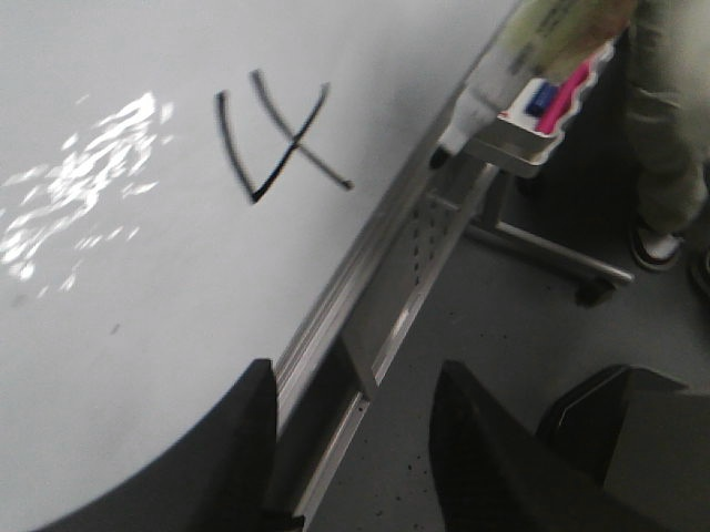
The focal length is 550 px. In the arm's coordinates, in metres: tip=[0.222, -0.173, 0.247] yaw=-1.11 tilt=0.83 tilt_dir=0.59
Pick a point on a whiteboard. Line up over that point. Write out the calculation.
Whiteboard: at (149, 279)
Going straight down, the gripper lands at: (406, 509)
Offset right in the picture ≈ -0.089 m
Offset up in the picture ≈ 0.060 m
Picture right, in the arm's axes = (cos(yaw), sin(yaw)) = (cos(-1.11), sin(-1.11)) = (0.445, -0.896)
Picture up, in the arm's axes = (-sin(yaw), cos(yaw)) = (0.896, 0.445)
Move = offset right * picture right + offset up * picture up = -0.089 * (0.445, -0.896) + 0.060 * (0.896, 0.445) = (0.014, 0.106) m
Goal = tip + move = (0.222, -0.173) + (0.014, 0.106) = (0.236, -0.067) m
Distance to move = sqrt(0.014^2 + 0.106^2) = 0.107 m
Lined up before the move (within 0.02 m)? 0.107 >= 0.02, so no
